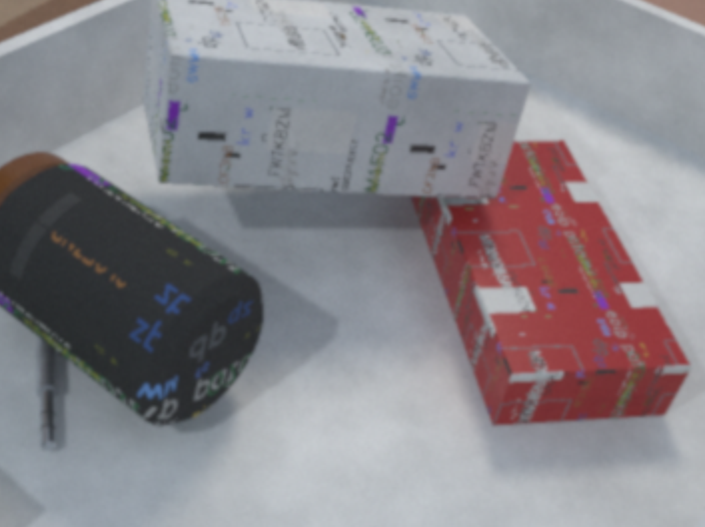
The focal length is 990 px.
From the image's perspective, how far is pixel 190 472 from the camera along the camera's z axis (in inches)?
16.16

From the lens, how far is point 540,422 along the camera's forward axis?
0.456m

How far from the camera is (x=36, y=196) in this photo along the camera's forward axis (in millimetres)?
411

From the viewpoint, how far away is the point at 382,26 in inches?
19.76

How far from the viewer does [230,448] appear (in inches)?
16.63

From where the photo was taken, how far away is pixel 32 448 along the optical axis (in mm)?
408

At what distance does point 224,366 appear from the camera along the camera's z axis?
16.41 inches
